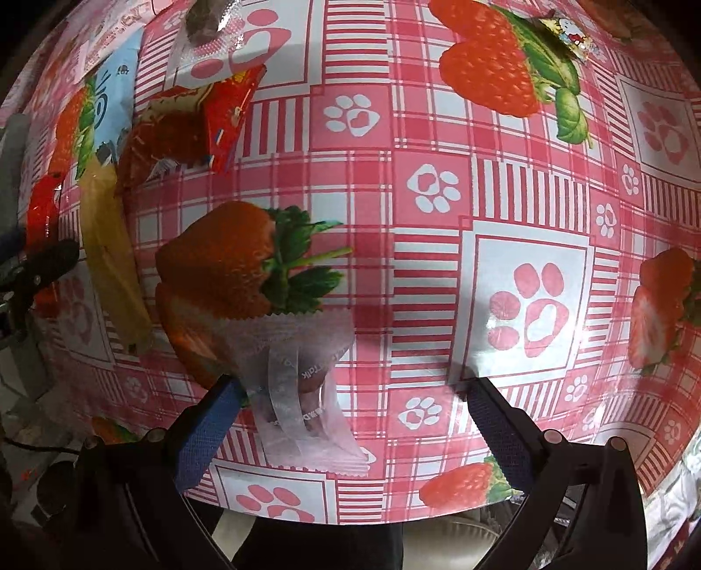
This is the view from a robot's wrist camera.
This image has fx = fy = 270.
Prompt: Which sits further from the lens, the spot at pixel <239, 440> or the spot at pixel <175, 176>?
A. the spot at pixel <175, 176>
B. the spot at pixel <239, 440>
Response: B. the spot at pixel <239, 440>

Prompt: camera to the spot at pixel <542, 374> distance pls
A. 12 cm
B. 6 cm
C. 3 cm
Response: A. 12 cm

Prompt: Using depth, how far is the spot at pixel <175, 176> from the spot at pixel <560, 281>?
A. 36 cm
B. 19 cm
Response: B. 19 cm

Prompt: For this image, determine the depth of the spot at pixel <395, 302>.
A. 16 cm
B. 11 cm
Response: B. 11 cm

